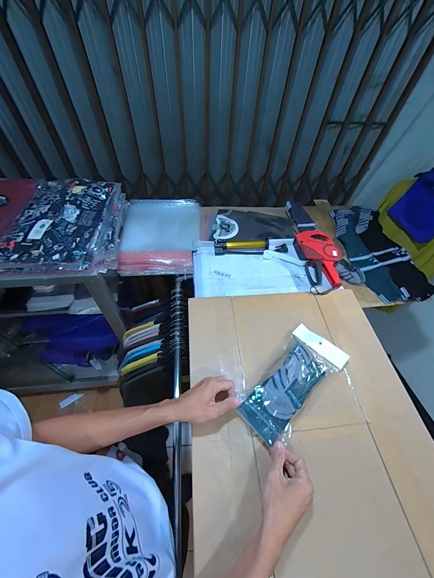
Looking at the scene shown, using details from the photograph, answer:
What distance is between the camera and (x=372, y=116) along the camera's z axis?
5.185ft

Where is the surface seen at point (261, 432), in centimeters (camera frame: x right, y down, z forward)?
(9.0, 29.2, 47.4)

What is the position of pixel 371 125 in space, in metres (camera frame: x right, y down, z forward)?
(1.055, -1.110, 1.627)

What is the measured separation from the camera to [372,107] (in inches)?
60.83

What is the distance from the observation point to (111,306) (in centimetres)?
82.7

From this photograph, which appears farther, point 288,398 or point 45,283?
point 45,283

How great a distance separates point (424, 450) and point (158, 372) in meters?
0.717

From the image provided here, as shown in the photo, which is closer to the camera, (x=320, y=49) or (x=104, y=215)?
(x=104, y=215)

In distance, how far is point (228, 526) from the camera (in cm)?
41.1

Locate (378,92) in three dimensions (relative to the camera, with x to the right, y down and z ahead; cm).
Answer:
(99.8, -121.3, 148.1)

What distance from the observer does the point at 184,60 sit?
1372 millimetres

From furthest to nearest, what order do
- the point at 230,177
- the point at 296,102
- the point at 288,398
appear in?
1. the point at 230,177
2. the point at 296,102
3. the point at 288,398

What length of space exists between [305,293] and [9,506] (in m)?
0.710

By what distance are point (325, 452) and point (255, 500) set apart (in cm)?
16.9

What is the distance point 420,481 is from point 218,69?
6.296 feet

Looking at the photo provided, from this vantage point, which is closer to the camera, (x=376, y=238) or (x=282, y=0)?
(x=376, y=238)

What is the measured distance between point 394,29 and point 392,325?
1.648 m

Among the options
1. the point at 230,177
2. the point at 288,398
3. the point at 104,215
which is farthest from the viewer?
the point at 230,177

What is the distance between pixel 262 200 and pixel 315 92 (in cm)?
71.6

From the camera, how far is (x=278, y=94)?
4.870 ft

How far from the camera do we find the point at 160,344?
0.878m

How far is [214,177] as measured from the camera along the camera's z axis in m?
1.837

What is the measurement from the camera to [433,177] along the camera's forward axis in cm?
105.6
